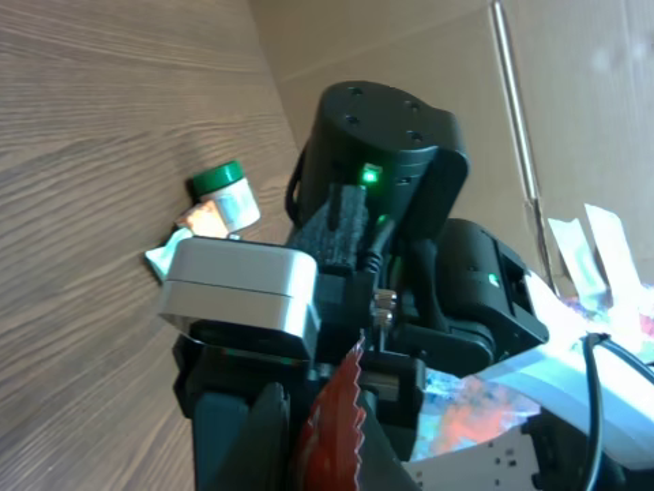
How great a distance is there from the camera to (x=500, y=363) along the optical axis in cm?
25.5

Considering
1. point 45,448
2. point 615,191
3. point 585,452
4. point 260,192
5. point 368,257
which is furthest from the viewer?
point 615,191

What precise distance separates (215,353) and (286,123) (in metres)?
0.83

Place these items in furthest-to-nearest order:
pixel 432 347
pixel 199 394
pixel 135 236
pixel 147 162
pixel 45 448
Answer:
pixel 147 162 > pixel 135 236 > pixel 45 448 > pixel 432 347 > pixel 199 394

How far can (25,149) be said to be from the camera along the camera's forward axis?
357 mm

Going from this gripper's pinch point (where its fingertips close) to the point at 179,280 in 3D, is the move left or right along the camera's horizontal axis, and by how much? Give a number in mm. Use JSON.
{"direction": "left", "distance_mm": 35}

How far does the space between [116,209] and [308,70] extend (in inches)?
22.93

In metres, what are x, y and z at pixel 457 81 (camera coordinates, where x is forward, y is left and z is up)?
(0.846, -0.244, 0.310)

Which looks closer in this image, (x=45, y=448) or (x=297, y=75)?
(x=45, y=448)

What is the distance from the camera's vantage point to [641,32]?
2.522 feet

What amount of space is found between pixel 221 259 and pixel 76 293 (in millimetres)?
315

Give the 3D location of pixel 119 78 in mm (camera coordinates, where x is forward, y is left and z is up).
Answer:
(485, 235, 188)

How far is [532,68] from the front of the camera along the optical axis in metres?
0.81

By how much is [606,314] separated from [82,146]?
98.0 cm

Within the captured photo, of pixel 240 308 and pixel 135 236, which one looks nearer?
pixel 240 308

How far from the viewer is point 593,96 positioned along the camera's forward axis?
2.656 feet

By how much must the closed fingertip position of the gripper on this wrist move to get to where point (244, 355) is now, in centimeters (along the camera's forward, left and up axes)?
(7.0, 2.5, -0.7)

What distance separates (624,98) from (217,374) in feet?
2.97

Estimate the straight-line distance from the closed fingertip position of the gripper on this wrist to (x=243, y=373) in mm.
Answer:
73

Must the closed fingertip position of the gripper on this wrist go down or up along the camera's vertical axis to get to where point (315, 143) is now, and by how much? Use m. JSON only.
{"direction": "up", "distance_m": 0.077}

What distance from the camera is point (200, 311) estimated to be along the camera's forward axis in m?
0.12

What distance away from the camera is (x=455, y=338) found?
0.713 ft

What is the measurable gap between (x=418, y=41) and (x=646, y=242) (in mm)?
574

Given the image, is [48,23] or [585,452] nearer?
[585,452]

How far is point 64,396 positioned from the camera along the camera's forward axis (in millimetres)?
341

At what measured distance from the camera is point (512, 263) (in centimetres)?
25.7

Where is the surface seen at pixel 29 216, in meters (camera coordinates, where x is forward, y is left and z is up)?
(0.348, 0.244, 0.024)
